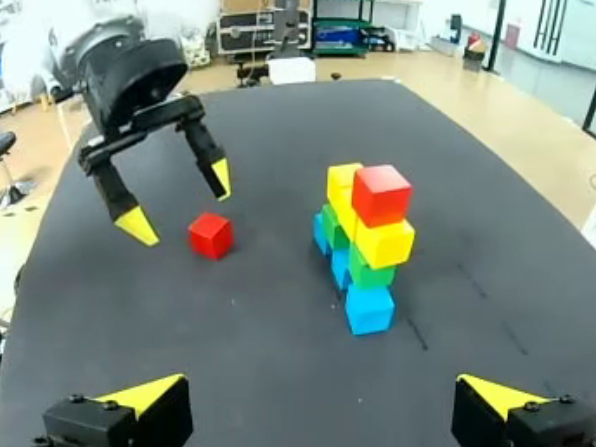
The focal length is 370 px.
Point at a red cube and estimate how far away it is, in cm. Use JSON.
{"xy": [210, 231], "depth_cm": 32.9}
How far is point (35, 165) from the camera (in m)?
1.867
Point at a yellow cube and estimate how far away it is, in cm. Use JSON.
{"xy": [383, 246], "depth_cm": 25.0}
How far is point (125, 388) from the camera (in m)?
0.235
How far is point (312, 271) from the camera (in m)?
0.339
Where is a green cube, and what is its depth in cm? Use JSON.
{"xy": [368, 278], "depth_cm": 27.6}
